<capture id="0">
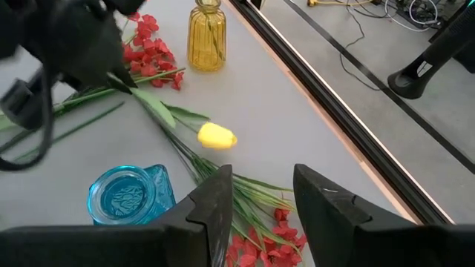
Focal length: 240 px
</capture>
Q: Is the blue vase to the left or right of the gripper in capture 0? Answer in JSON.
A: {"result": "left"}
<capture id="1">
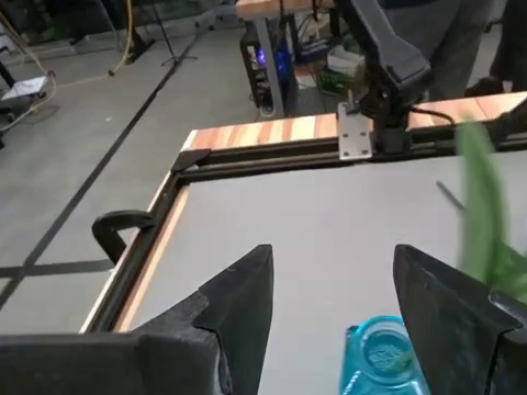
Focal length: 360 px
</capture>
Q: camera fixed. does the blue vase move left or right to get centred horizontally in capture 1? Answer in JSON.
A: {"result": "left"}
